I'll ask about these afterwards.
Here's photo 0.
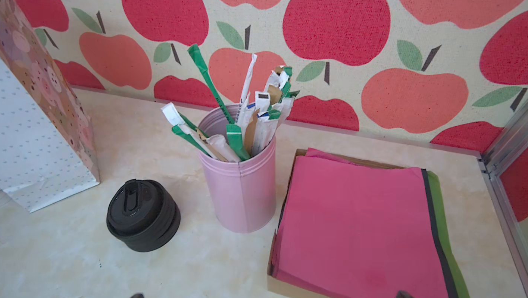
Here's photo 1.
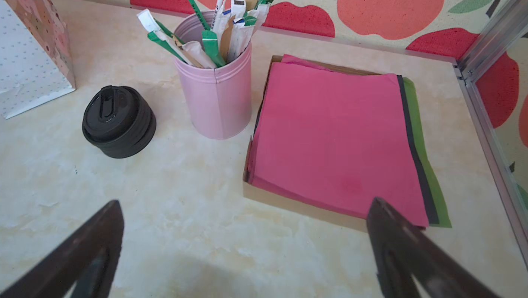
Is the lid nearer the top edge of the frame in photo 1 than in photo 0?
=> Yes.
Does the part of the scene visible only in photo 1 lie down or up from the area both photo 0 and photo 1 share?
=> Down.
